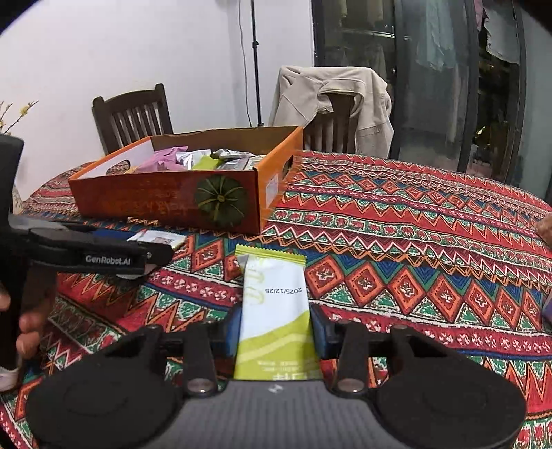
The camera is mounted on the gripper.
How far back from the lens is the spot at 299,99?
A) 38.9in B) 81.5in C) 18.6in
A) 38.9in
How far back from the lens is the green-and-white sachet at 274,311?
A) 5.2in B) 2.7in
A) 5.2in
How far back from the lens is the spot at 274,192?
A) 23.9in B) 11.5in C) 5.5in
B) 11.5in
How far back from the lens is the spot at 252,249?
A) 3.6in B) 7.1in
B) 7.1in
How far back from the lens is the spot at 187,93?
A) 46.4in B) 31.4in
A) 46.4in
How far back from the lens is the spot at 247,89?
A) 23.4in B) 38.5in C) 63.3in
C) 63.3in
